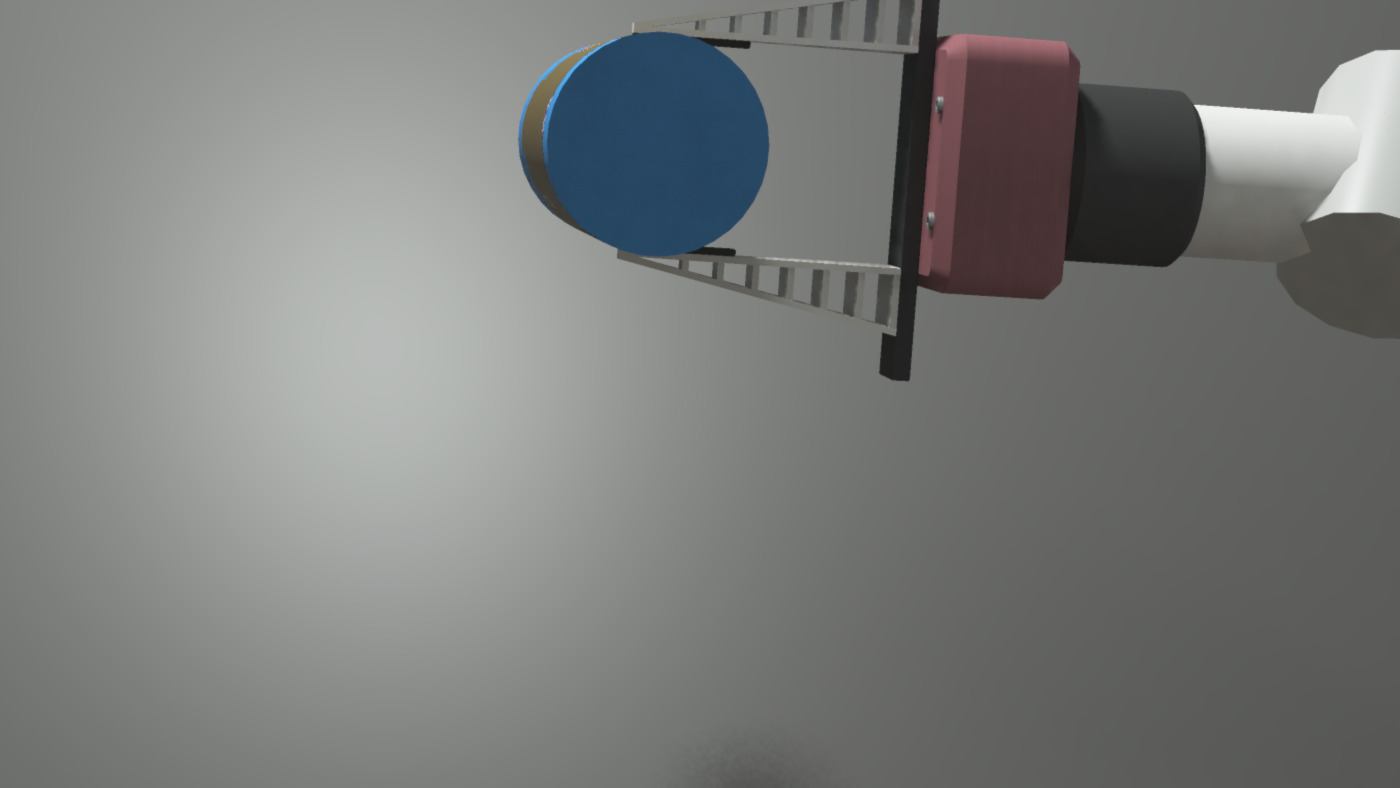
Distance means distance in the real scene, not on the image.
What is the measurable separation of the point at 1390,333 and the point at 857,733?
24.8cm

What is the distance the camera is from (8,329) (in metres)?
1.003

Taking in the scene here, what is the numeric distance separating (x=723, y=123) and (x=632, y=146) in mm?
25

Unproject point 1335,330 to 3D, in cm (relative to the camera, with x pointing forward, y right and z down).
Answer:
(102.0, 25.5, -2.6)

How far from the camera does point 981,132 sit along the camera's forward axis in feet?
2.426

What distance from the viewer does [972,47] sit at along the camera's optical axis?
2.419 feet

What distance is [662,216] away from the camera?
2.217 feet

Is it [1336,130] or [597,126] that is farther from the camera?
[1336,130]

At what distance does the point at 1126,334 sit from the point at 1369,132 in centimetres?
25.7

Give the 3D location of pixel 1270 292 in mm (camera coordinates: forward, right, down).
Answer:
(1029, 231, -41)

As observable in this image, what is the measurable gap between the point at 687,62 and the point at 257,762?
1.171ft

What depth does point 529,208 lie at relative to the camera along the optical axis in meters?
1.042

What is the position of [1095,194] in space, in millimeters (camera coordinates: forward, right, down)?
(748, 117, -59)

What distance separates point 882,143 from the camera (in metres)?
1.065

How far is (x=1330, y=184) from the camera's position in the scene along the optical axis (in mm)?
761

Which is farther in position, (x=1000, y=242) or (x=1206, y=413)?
(x=1206, y=413)

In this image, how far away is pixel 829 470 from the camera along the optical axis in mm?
979

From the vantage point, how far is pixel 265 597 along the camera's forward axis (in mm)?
943

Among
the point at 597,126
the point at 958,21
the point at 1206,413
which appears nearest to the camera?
the point at 597,126

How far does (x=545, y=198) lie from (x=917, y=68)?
0.385 feet

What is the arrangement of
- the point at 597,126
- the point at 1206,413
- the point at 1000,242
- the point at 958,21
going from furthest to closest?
the point at 958,21 → the point at 1206,413 → the point at 1000,242 → the point at 597,126

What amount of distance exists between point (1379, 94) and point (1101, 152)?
96mm

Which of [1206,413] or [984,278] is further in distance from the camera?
[1206,413]
